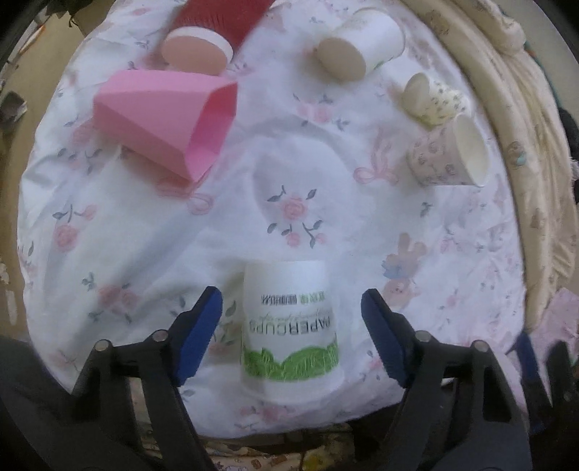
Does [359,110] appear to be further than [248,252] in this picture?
Yes

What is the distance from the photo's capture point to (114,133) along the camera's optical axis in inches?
4.02

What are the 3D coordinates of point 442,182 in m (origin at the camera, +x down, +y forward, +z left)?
(-0.049, 0.177, -0.148)

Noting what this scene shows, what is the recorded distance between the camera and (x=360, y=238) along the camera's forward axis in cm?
18.5

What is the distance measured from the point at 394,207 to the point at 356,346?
13.2 centimetres

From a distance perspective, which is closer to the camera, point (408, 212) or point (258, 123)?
point (258, 123)

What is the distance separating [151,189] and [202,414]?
18.4 centimetres

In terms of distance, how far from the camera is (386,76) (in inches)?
7.70

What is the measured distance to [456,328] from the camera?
21.3 centimetres

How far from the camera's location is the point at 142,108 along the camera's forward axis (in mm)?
88

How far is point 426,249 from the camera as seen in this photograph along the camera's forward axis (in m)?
0.204

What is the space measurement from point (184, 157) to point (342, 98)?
15.9 cm

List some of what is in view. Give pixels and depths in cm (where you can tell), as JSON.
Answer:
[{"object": "white cup", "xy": [357, 47], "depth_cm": 13.1}, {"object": "green grass band", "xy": [292, 367]}, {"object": "pink faceted cup", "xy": [163, 124], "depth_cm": 9.1}, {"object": "floral sheet", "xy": [290, 217], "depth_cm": 17.0}, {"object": "red ribbed cup", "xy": [213, 32]}]

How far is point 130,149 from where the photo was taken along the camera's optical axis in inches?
5.11

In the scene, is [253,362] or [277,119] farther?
[277,119]

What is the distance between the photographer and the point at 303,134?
0.171 metres

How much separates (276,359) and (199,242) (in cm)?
9.4

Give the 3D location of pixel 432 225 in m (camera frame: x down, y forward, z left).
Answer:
(-0.008, 0.209, -0.155)
